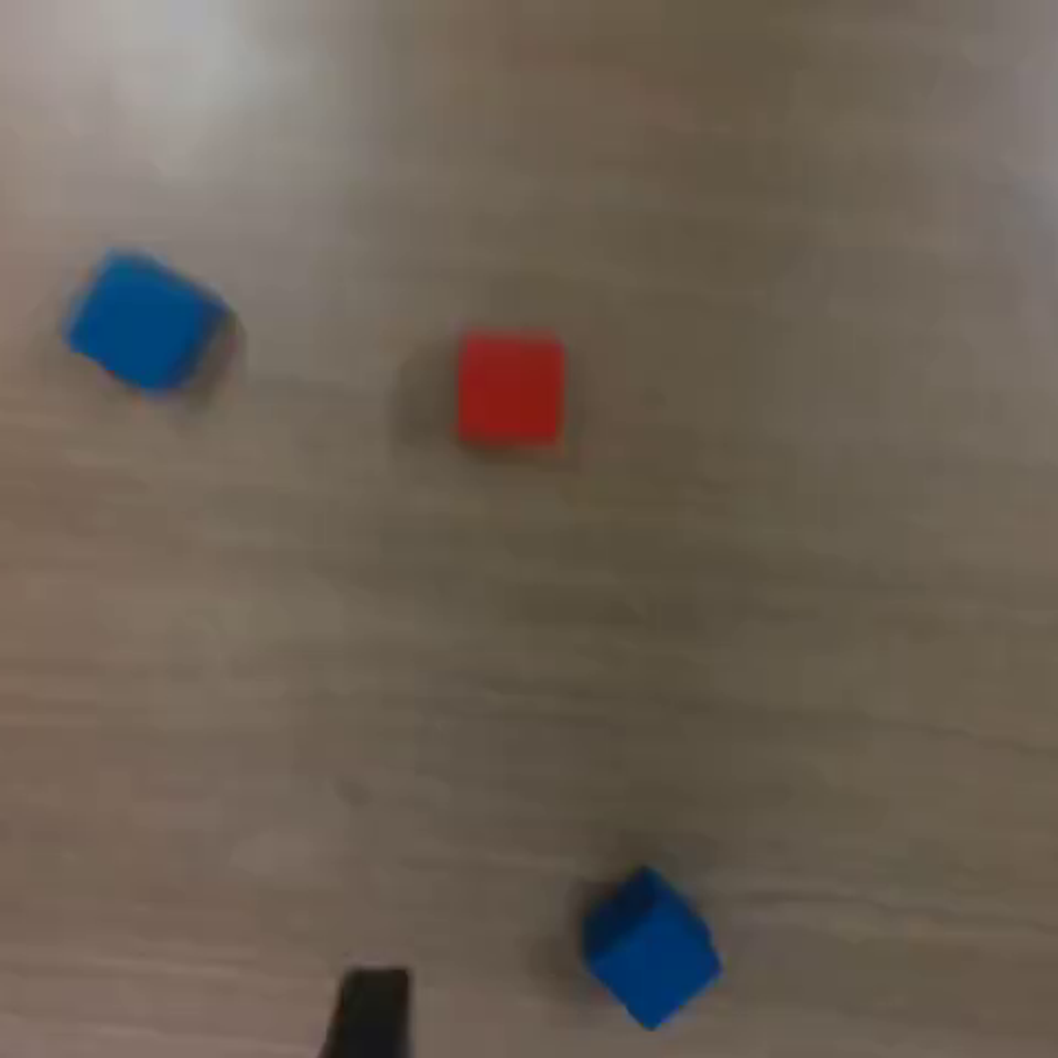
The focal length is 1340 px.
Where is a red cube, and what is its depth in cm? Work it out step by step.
Pixel: (510, 391)
Endpoints: (511, 331), (511, 448)
Size in the image = 448 - 331 = 117 px
True size ≈ 2.8 cm
Distance = focal length * true size / size in the image = 1340 * 2.8 / 117 = 32.1 cm
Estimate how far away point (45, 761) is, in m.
0.357
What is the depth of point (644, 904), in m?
0.347
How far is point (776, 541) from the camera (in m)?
0.353
